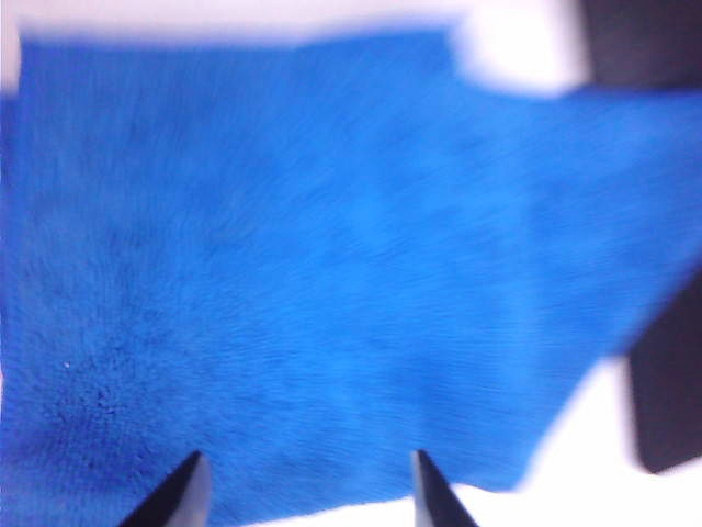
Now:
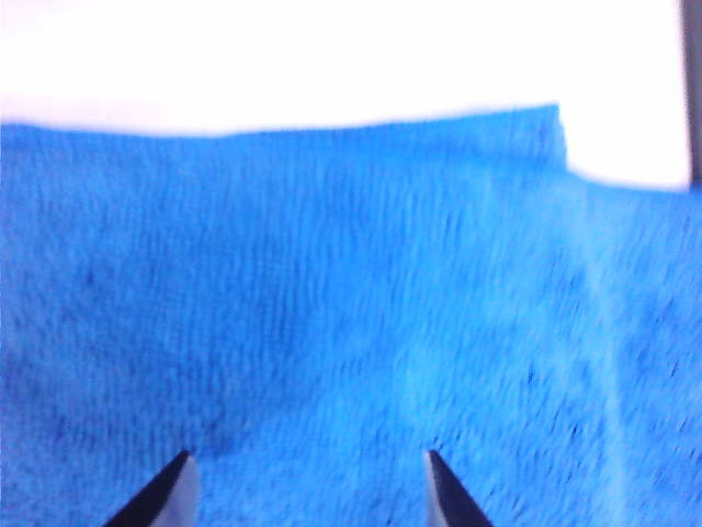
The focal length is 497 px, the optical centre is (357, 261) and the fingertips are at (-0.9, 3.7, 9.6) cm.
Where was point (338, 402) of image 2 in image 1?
[307, 221]
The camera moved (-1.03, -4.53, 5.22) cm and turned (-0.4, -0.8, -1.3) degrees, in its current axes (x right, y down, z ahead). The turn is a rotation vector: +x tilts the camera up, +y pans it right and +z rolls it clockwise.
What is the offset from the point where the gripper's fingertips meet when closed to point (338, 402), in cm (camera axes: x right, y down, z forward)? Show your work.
Same point in image 1: (307, 221)
Lens distortion: small
Without the rotation = (307, 221) rotated by (0.4, 0.8, 1.3) degrees = (315, 217)
Parallax in y = 217 − 402 = -185 px
Pixels from centre = 217 − 261 = -44 px
Depth = (focal length × move down − pixels from centre × move ahead) ÷ parallax = (497 × (-4.53) − (-44) × 5.22) ÷ (-185) = (-2251.41 − (-229.68)) ÷ (-185) = -2021.73 ÷ (-185) = 10.9 cm
Right of the camera = (x − centre x) × depth ÷ focal length = (338 − 357) × 10.9 ÷ 497 = -0.4 cm
Down from the camera = (y − centre y) × depth ÷ focal length = (402 − 261) × 10.9 ÷ 497 = 3.1 cm
Offset = (right, down, depth) − fingertips = (-0.4, 3.1, 10.9) − (-0.9, 3.7, 9.6) = (0.5, -0.6, 1.3) cm
Between the fingers? maybe
